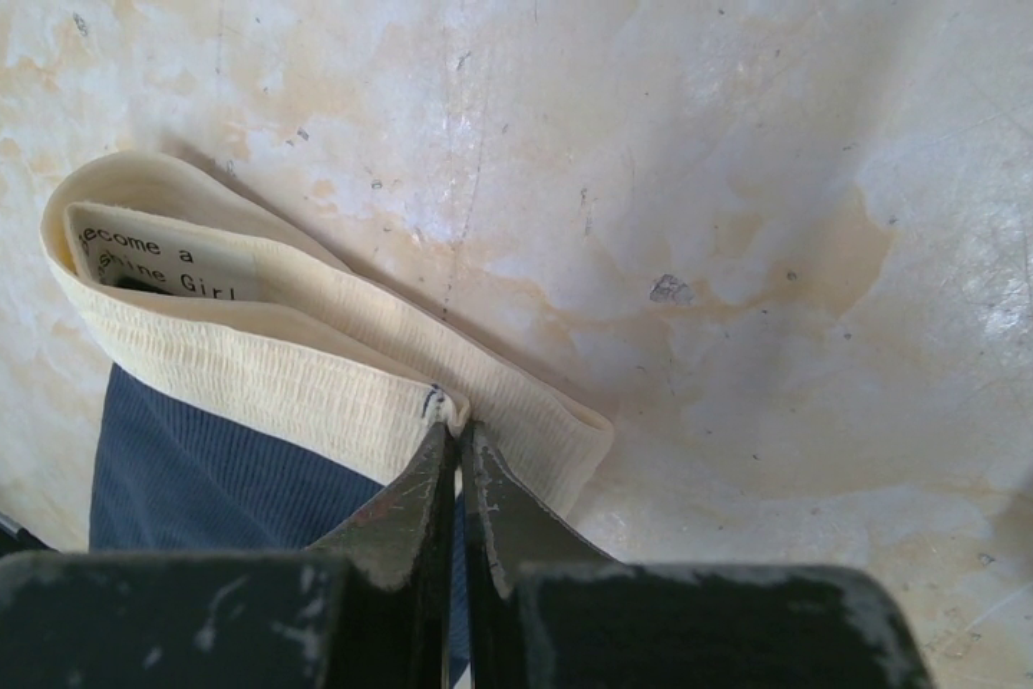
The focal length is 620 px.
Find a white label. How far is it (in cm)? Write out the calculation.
Position in the image: (137, 250)
Opposite edges: (71, 239), (254, 273)
Apparent size = √((254 - 71)² + (273 - 239)²) = 186 px
Actual size ≈ 4.6 cm
Depth = focal length × actual size / apparent size = 620 × 4.6 / 186 = 15.3 cm
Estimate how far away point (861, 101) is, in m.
0.09
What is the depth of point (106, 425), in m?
0.23
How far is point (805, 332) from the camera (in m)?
0.11
